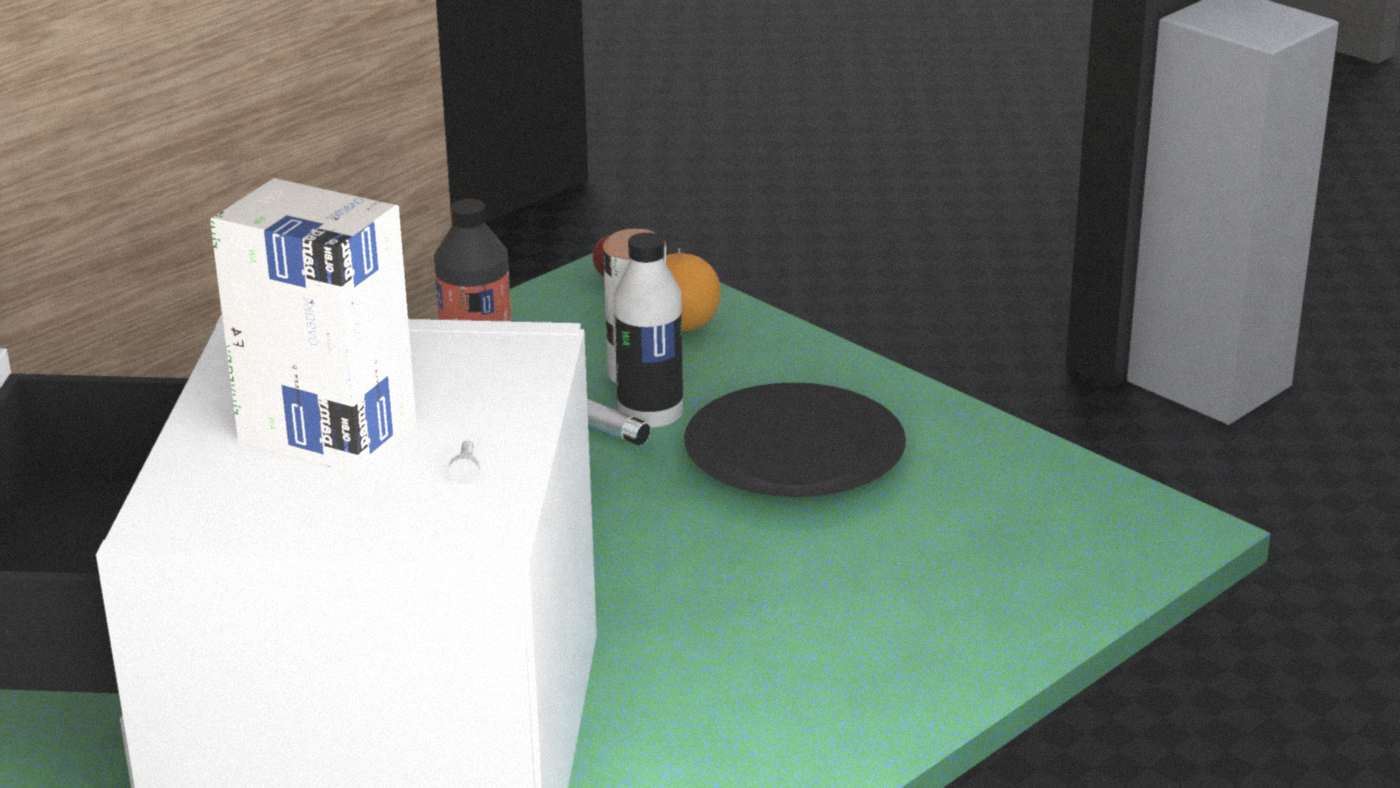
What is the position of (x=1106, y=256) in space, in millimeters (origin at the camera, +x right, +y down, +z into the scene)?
(595, -201, 3498)

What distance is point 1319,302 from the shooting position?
12.529 feet

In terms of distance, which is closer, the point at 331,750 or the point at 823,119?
the point at 331,750

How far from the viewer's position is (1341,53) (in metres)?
4.721

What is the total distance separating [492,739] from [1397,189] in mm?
3093

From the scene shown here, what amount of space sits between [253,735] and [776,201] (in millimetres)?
2786

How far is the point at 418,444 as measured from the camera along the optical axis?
1509mm

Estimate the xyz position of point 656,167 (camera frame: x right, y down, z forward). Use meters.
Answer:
(-0.078, -0.407, 4.293)

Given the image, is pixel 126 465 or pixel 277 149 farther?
pixel 277 149

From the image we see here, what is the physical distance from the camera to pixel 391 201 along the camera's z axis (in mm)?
2497

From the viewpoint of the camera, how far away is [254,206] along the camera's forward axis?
144.7 cm

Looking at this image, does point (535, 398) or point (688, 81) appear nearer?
point (535, 398)

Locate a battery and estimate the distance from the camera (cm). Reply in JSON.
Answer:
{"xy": [617, 423], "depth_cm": 199.8}

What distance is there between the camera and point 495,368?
5.225 ft

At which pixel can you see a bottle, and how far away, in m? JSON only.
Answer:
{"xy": [472, 268], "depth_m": 2.051}

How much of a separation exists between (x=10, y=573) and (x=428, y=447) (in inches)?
10.41

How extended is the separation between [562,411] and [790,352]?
24.38 inches

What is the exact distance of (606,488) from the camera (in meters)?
1.943

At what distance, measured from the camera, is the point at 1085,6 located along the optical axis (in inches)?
195.28
